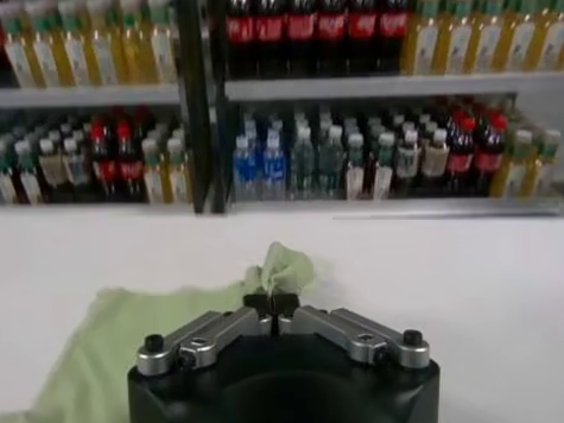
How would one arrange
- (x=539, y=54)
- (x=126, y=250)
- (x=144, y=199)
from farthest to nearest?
(x=144, y=199) > (x=539, y=54) > (x=126, y=250)

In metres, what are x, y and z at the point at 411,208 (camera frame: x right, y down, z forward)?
(0.345, -0.008, 1.075)

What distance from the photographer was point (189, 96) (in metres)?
0.891

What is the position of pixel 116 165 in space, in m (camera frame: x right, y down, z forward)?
(-0.460, -0.127, 1.071)

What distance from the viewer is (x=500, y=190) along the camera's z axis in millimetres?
1101

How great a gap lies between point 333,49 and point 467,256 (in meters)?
0.799

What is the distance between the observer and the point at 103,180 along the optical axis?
1.087 meters

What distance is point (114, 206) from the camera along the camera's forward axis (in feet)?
3.651

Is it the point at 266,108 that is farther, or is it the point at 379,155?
the point at 266,108

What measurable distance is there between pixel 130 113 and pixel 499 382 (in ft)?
3.933

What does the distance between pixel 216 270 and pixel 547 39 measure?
1038 mm

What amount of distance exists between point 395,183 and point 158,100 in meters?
0.663

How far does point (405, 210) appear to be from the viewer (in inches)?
42.16

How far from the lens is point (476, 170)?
1.083 m

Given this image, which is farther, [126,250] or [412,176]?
[412,176]

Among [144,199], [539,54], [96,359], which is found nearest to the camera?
[96,359]

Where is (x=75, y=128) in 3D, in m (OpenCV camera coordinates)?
(-0.625, -0.249, 1.155)

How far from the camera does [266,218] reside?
322 mm

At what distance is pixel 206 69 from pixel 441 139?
2.035 ft

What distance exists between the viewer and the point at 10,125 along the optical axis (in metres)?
1.182

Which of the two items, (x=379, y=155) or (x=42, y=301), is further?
(x=379, y=155)

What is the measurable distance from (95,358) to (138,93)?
85.2 centimetres

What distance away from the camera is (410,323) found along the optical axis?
231 mm
